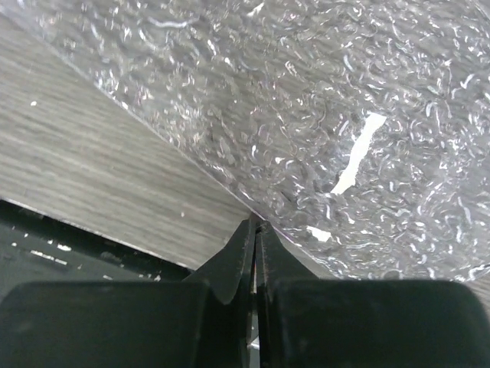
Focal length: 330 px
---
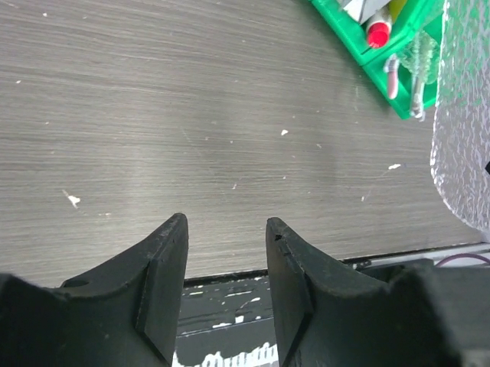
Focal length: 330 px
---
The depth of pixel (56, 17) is 326 mm.
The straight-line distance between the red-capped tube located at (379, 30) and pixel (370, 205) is 266 mm.
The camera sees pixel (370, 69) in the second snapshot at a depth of 492 mm.
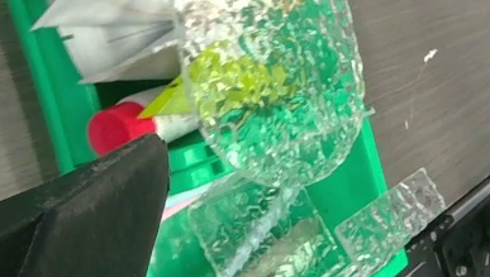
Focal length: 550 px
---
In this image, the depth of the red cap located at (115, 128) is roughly 279 mm.
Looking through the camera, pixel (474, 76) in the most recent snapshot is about 593 mm away.
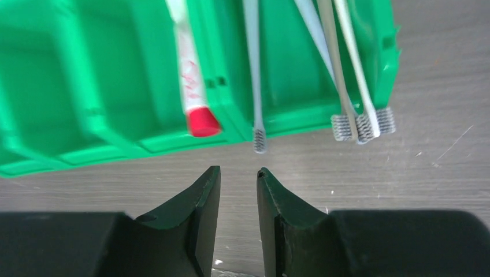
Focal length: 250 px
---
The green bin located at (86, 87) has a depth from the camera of 218 mm.
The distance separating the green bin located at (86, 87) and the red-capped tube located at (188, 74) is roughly 90 mm.
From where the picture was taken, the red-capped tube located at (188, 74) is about 216 mm away.
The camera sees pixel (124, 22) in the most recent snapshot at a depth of 263 mm.
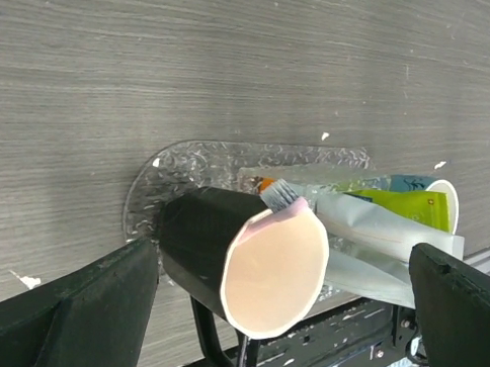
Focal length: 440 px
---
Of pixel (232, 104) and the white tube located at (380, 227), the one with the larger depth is pixel (232, 104).
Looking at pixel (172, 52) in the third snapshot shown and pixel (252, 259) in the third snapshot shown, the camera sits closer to pixel (172, 52) in the third snapshot shown.
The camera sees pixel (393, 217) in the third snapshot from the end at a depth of 285 mm.
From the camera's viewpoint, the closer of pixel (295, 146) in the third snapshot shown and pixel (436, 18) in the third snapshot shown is pixel (295, 146) in the third snapshot shown.
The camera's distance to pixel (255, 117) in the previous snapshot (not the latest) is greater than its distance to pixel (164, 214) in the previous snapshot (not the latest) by 131 mm.
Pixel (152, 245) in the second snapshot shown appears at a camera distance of 107 mm.
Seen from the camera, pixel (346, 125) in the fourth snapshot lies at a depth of 182 mm.
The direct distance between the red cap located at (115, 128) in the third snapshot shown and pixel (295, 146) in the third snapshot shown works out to 88 mm.
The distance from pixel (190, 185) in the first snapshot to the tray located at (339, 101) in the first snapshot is 73 mm.
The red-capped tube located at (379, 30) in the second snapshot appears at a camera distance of 444 mm.
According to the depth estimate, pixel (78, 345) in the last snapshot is 95 mm from the camera.
